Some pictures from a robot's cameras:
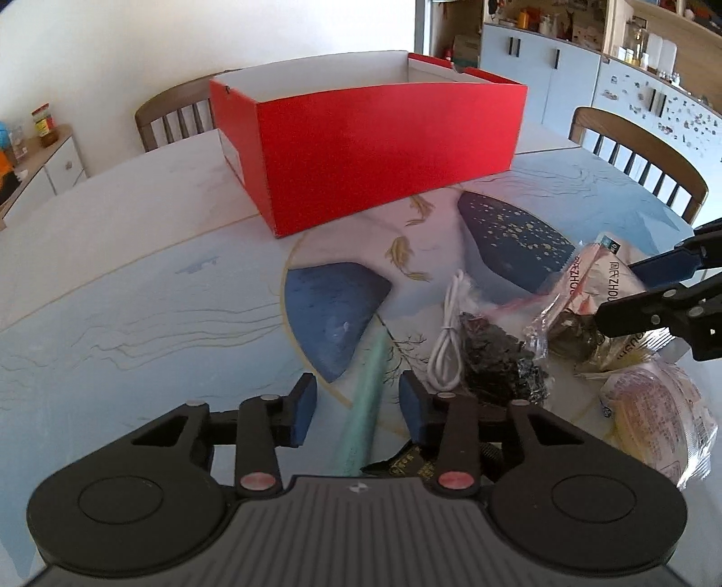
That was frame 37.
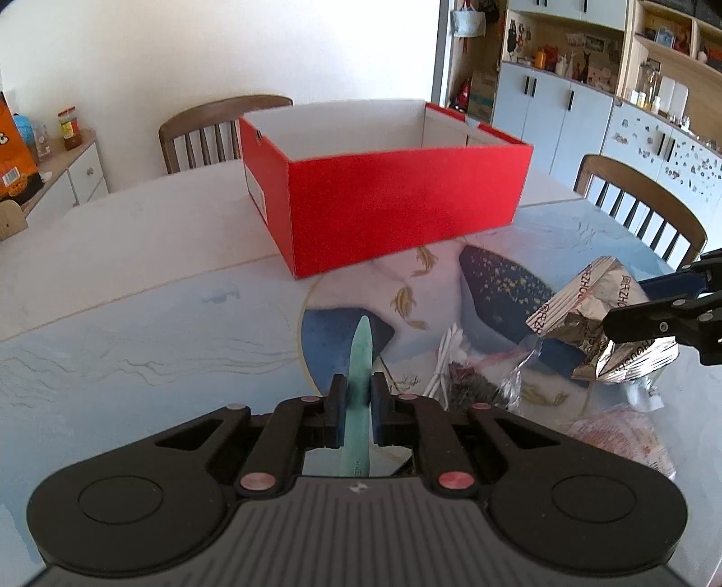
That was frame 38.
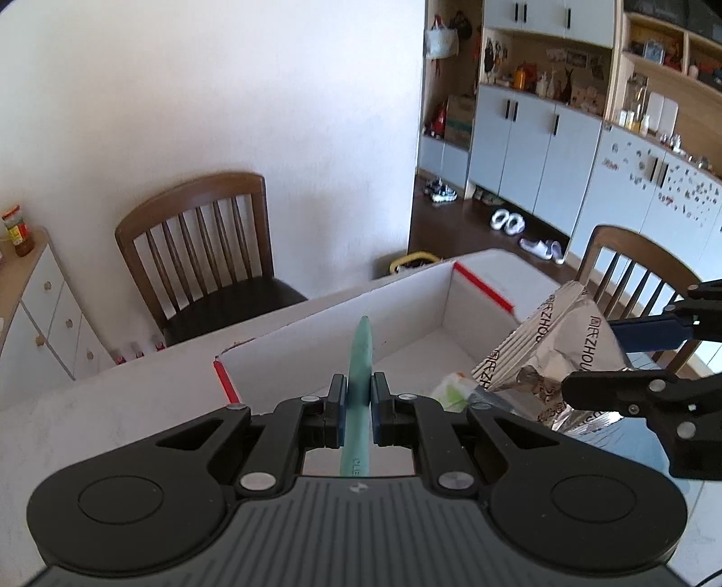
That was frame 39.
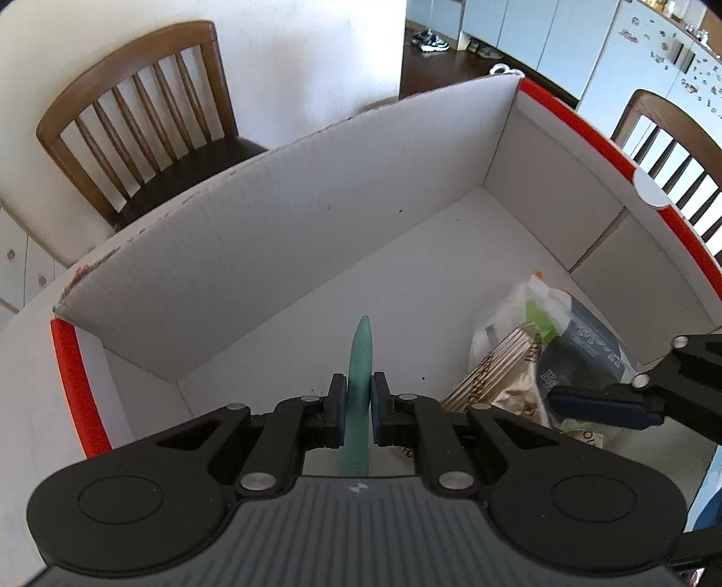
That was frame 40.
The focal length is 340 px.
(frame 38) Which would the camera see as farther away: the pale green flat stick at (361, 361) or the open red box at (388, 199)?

The open red box

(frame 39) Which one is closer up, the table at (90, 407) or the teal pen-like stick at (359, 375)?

The teal pen-like stick

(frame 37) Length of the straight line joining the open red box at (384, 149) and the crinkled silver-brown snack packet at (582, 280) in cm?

17.1 centimeters

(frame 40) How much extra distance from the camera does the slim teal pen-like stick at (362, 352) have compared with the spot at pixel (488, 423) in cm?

7.0 centimeters

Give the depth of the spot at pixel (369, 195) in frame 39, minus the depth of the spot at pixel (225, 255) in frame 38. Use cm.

88.4 centimeters

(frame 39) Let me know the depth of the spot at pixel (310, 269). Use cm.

125.6 centimeters

